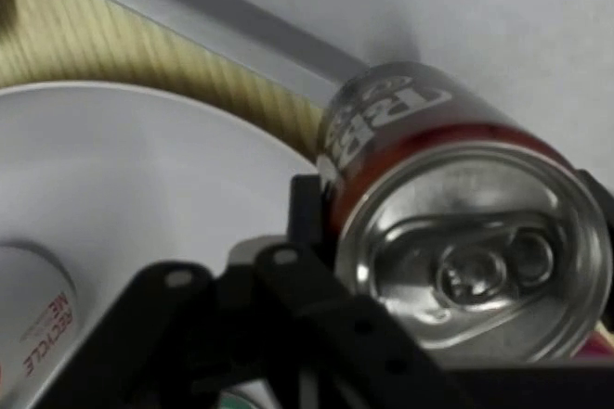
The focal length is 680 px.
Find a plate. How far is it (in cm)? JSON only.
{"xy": [110, 172], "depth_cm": 27.5}
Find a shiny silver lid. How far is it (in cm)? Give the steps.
Location: (473, 241)
Opposite edges: (390, 171), (588, 335)
Apparent size = √((588 - 390)² + (335 - 171)²) = 257 px
Real size ≈ 5.0 cm
Distance from the camera = focal length × real size / apparent size = 680 × 5.0 / 257 = 13.2 cm
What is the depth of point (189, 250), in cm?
28.4
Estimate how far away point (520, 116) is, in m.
0.267
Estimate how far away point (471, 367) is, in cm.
9.9
